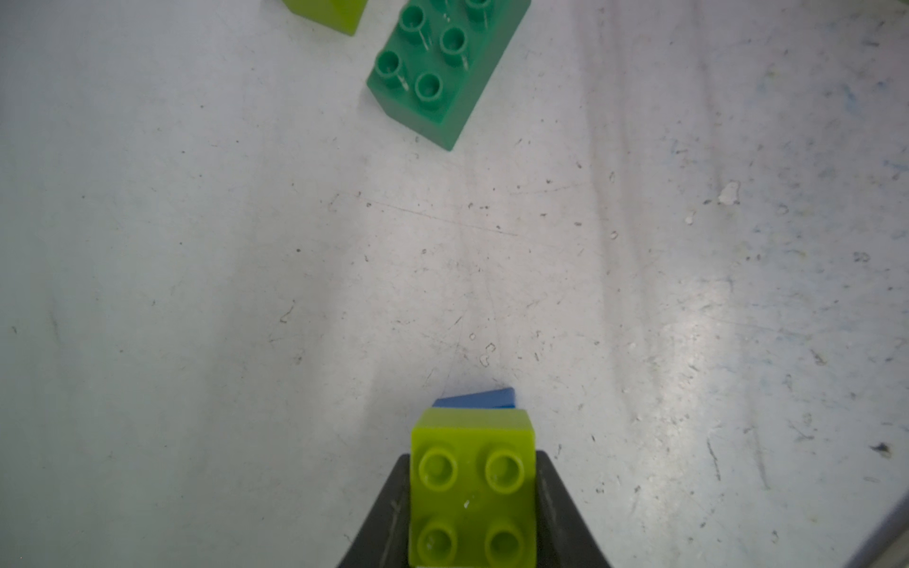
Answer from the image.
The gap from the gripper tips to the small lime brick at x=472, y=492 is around 2.3 centimeters.
